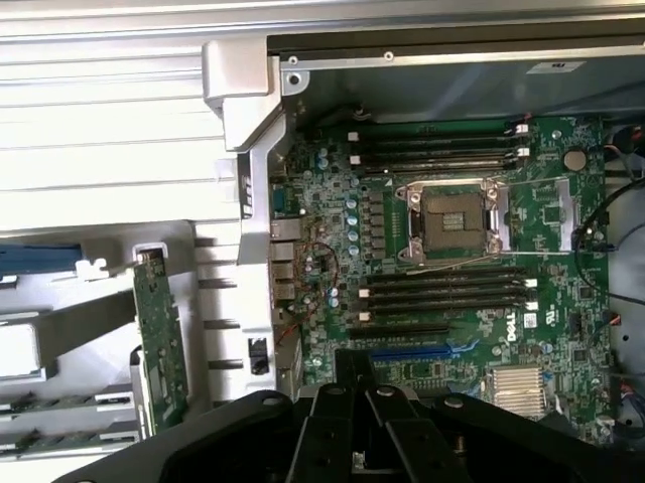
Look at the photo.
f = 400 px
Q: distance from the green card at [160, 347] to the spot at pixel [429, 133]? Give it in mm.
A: 296 mm
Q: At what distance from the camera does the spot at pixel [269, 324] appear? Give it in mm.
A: 210 mm
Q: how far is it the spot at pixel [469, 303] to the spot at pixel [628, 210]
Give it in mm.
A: 170 mm
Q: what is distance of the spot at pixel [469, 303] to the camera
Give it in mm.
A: 358 mm
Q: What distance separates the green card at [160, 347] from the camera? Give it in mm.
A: 322 mm
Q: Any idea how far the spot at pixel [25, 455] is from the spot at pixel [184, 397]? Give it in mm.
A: 160 mm
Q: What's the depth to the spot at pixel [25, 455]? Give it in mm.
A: 363 mm
